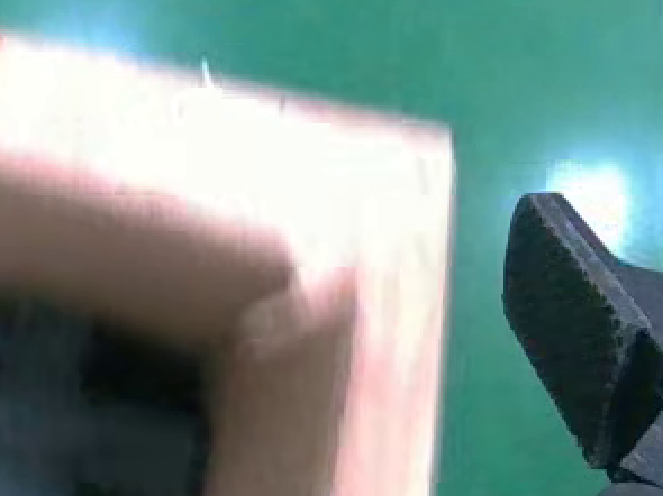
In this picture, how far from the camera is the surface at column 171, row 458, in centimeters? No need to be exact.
The depth is 45 centimeters.

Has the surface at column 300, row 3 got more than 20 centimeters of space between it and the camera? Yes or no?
Yes.

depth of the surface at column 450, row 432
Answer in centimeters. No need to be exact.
Looks like 49 centimeters.

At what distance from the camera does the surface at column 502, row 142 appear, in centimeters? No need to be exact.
Looks like 52 centimeters.

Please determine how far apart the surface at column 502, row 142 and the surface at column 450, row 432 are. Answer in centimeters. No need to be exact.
~15 centimeters

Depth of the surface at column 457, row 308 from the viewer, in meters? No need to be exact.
Maybe 0.50 meters.

